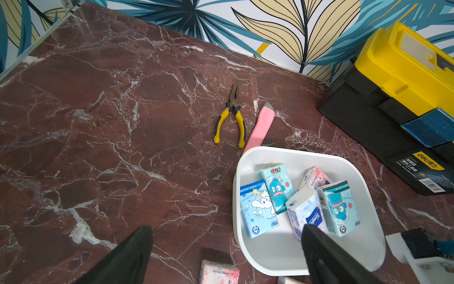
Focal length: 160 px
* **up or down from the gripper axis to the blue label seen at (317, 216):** down
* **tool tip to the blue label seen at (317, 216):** 232 mm
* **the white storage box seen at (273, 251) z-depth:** 256 mm
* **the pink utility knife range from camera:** 359 mm
